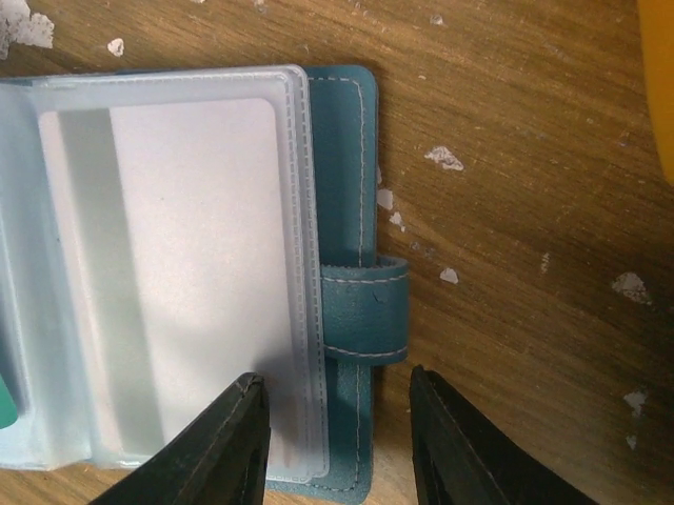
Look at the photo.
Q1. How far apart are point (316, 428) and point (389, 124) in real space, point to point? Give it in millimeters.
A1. 72

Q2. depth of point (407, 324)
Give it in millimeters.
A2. 90

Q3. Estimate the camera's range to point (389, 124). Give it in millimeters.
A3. 94

